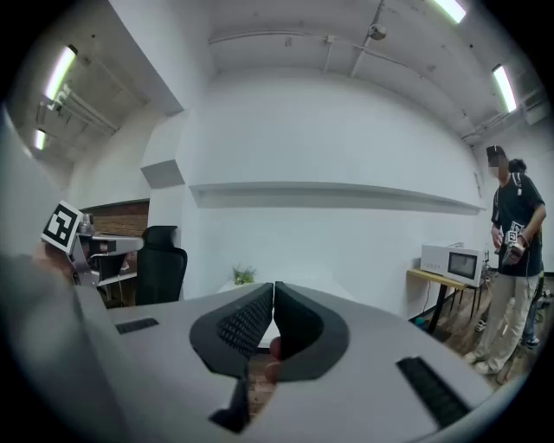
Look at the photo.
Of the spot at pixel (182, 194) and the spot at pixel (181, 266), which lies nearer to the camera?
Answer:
The spot at pixel (181, 266) is closest.
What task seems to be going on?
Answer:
Someone seems to be testing or demonstrating hand-held grippers in an office-like room.
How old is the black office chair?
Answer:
The photo can't show how old the chair is.
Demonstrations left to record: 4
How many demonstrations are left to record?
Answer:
There are 4 demonstrations left to record.
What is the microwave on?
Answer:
A small wooden-topped table.
